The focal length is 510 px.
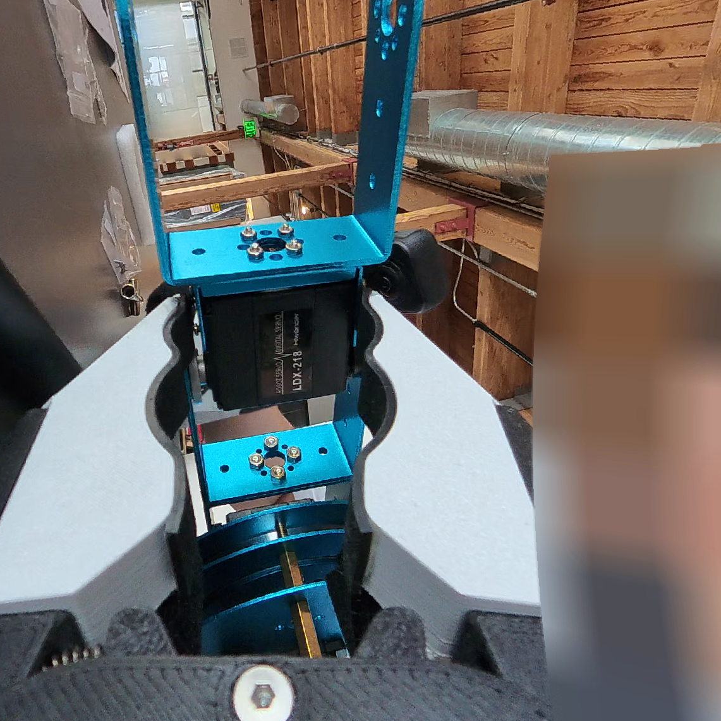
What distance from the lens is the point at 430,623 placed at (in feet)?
0.23

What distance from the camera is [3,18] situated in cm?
16.4

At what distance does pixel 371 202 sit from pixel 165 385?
6.7cm

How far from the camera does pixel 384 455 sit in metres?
0.09

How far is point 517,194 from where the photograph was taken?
3247mm

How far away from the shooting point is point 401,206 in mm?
4228

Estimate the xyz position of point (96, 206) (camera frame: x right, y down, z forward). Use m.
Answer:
(-0.159, -0.093, 0.280)

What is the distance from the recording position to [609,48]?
9.323ft

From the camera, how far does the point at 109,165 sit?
0.37m

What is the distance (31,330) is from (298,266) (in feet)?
0.21

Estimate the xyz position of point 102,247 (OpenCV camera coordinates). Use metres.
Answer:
(-0.152, -0.067, 0.276)

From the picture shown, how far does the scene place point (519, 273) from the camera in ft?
11.32

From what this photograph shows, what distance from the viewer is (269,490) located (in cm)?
18.0

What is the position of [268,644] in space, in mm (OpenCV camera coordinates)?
(-28, 83, 151)
